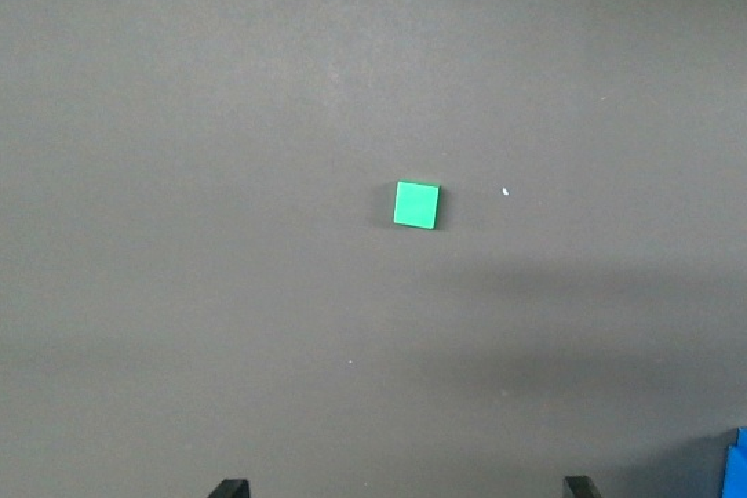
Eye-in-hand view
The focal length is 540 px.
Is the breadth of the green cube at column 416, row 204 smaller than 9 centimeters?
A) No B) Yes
B) Yes
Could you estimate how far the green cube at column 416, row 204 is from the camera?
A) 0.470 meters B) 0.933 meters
A) 0.470 meters
